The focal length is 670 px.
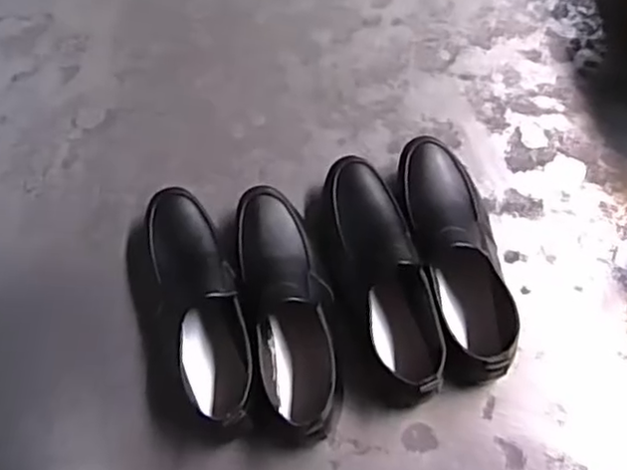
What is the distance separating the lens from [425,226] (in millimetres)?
758

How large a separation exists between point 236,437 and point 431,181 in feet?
1.193

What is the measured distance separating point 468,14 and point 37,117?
0.612 m

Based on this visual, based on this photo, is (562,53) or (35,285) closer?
(35,285)

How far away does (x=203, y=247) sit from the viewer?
74.6 centimetres

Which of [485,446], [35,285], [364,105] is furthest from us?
[364,105]

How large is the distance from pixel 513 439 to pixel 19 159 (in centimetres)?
69.3

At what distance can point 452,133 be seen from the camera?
0.861m

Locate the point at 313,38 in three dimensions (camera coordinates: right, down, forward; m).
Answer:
(-0.001, -0.275, 0.932)

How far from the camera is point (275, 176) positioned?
84.1 cm

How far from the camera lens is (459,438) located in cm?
70.5

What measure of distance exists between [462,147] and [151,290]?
1.394 feet

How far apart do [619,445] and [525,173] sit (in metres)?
0.332

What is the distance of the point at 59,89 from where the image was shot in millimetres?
917

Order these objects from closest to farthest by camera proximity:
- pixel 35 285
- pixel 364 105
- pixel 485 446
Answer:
1. pixel 485 446
2. pixel 35 285
3. pixel 364 105

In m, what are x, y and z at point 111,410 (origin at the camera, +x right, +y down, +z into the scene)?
(-0.221, 0.193, 0.732)

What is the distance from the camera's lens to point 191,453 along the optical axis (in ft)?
2.311

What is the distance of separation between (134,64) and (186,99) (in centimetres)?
10.2

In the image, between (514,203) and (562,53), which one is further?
(562,53)

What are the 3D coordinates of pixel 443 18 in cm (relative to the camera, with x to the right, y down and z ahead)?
(18.3, -30.5, 94.0)

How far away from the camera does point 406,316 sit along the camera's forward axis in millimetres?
735

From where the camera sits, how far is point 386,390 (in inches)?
28.39

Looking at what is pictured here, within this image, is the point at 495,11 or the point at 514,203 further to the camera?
the point at 495,11
